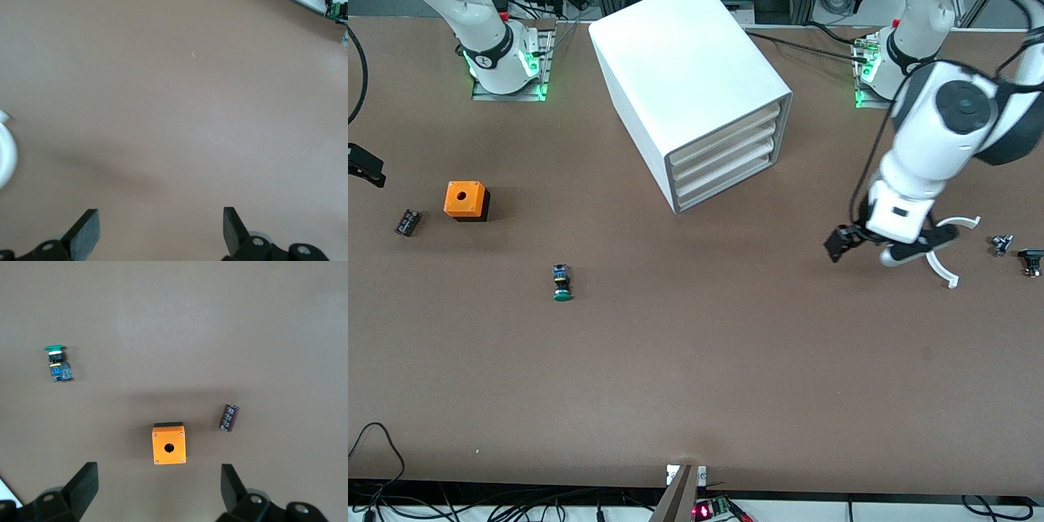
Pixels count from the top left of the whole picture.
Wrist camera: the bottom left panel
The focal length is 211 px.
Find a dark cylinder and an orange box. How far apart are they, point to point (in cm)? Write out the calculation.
Dark cylinder: pixel (229, 418), depth ≈ 49.6 cm
Orange box: pixel (168, 445), depth ≈ 48.3 cm
Difference in the image plane ≈ 15.6 cm
Depth difference = 49.6 - 48.3 = 1.3 cm
Straight-line distance = sqrt(difference in the image plane^2 + depth difference^2) = sqrt(15.6^2 + 1.3^2) = 15.7 cm
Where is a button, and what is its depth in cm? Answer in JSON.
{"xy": [55, 358], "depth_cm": 45.7}
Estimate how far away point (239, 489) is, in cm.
11.5
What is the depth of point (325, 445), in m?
0.55
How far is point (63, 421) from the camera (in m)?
0.51
